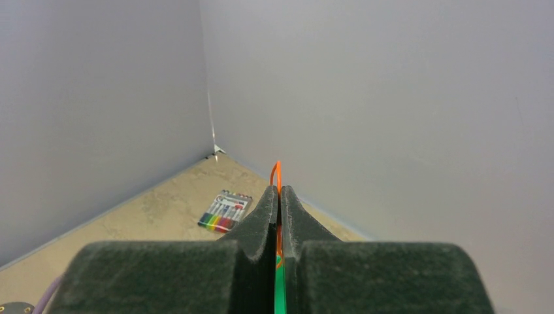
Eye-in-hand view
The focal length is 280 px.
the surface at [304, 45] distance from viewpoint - 60.5 cm.
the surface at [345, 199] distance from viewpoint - 72.7 cm.
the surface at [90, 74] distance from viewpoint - 64.3 cm.
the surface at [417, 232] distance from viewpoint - 62.6 cm.
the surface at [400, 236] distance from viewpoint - 66.3 cm.
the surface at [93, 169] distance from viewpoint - 74.0 cm.
